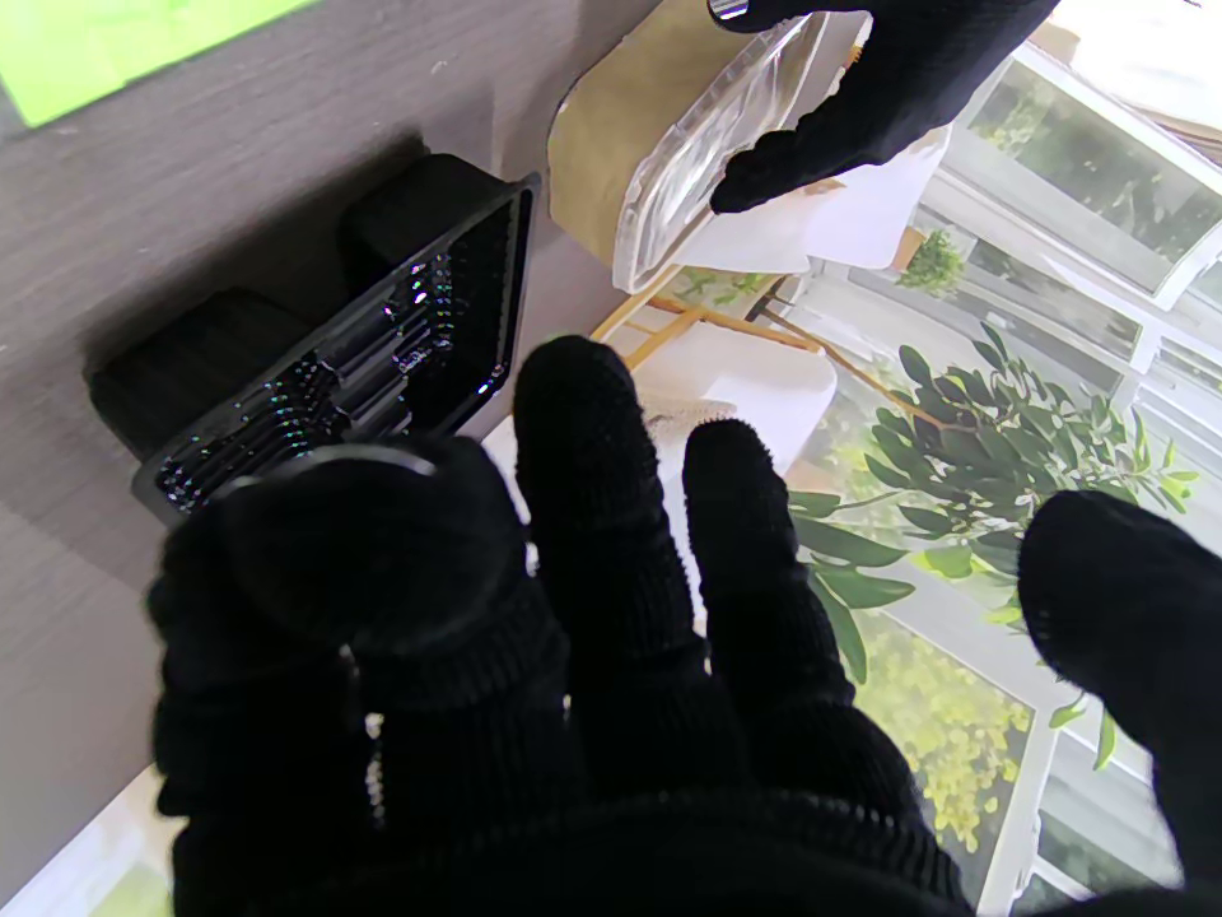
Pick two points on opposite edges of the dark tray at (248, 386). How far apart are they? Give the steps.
Actual span ≈ 15.5 cm
Opposite edges: (133, 492), (527, 236)
Span in the image = √((527 - 133)² + (492 - 236)²) = 470 px
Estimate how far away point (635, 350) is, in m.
0.548
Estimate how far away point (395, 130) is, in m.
0.228
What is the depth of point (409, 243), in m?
0.221
